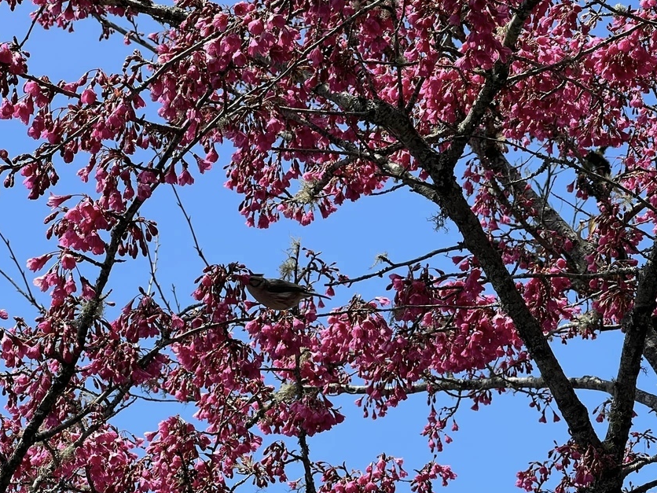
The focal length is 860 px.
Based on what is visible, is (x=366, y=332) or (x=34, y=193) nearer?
(x=34, y=193)

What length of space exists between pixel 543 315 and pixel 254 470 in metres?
2.88

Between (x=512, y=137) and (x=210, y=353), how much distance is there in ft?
12.9

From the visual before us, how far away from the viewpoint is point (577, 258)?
8688 millimetres

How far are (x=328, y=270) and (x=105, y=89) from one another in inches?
82.8

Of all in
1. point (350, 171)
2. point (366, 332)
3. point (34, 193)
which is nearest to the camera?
point (34, 193)

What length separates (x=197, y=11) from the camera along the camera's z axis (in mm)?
5738

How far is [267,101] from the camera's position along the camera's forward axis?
18.7 ft

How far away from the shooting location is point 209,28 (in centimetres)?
530

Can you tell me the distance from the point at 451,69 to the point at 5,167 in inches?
143

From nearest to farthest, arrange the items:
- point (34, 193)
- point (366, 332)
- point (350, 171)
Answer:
point (34, 193) < point (366, 332) < point (350, 171)

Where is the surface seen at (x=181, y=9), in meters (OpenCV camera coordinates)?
(-1.26, -2.02, 7.46)

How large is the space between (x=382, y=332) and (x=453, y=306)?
70cm

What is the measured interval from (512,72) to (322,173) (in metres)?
2.15

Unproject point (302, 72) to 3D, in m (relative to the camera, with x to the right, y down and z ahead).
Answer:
(-0.18, -1.21, 6.06)

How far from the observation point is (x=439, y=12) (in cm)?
597

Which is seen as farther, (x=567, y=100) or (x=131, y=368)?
(x=567, y=100)

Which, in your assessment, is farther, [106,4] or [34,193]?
[106,4]

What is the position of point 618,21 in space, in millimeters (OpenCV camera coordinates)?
(2608, -2018, 7729)

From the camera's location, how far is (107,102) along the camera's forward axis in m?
5.31

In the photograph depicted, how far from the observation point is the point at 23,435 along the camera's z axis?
5.27 metres

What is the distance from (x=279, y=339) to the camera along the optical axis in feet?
20.5

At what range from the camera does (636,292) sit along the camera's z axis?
22.2 feet
